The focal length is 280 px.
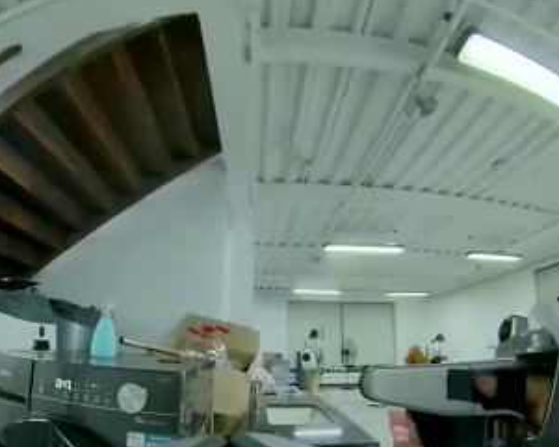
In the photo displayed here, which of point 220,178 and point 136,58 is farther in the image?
point 220,178

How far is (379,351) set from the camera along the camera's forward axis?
5.597 metres

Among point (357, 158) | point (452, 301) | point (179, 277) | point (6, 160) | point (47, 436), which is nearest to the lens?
point (47, 436)

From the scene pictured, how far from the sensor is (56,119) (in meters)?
1.328

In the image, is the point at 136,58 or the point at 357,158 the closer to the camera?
the point at 136,58

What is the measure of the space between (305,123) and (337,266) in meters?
3.377

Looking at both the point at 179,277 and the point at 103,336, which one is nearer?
the point at 103,336

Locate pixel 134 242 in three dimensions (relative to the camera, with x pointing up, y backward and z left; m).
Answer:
(-0.113, -2.049, 1.142)

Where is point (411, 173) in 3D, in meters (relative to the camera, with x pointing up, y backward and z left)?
(0.562, -3.005, -1.397)

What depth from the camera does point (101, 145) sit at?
5.268 feet

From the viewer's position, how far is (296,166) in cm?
288.6

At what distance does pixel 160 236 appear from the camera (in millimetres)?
2110

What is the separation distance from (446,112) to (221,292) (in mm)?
2284

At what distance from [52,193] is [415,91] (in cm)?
244.3

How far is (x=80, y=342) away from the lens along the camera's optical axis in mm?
1300

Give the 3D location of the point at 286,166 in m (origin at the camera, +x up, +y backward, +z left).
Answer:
(0.578, -2.890, -0.079)

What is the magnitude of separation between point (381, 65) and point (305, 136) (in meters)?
0.954

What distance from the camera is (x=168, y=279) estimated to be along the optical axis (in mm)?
1995

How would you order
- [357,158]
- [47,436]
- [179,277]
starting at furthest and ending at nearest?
[357,158]
[179,277]
[47,436]

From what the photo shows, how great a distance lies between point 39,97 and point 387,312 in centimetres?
659.8

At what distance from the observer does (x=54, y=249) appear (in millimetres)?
1887

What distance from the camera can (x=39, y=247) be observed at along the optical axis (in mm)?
1852

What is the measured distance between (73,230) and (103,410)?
6.777 feet
